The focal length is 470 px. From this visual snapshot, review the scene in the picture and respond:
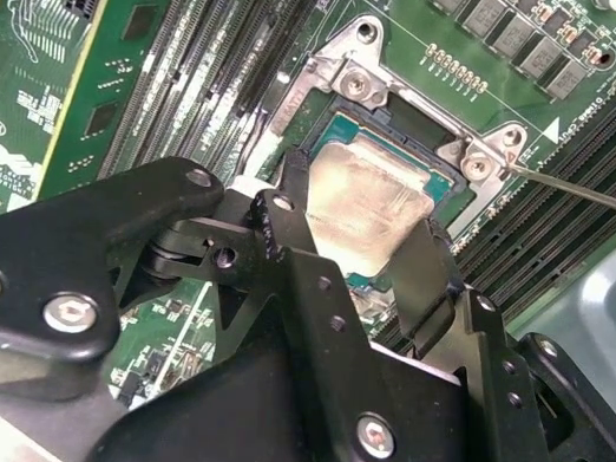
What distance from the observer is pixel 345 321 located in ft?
0.259

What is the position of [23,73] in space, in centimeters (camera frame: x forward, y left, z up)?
(14.3, 8.5, 4.7)

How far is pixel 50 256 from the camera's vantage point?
69mm

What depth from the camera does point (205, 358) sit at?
0.207 m

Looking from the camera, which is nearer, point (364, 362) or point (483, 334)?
point (364, 362)

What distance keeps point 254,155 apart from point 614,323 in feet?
0.444

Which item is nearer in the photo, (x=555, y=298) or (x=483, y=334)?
(x=483, y=334)

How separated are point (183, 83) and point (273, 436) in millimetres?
110

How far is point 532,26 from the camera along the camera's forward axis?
4.93 inches

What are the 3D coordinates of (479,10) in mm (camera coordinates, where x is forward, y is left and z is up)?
(123, -46, 59)

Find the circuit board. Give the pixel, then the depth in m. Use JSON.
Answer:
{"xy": [72, 132], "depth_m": 0.123}

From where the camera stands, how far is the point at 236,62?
0.136 metres

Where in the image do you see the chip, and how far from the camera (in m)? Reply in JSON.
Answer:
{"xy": [360, 203], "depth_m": 0.149}

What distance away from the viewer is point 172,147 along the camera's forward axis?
151 mm

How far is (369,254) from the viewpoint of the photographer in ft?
0.511

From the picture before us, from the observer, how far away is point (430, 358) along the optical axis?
0.110 m

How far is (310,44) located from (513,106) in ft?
0.208

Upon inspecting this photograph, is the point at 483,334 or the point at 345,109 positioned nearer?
the point at 483,334

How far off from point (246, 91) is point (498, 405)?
0.107 m
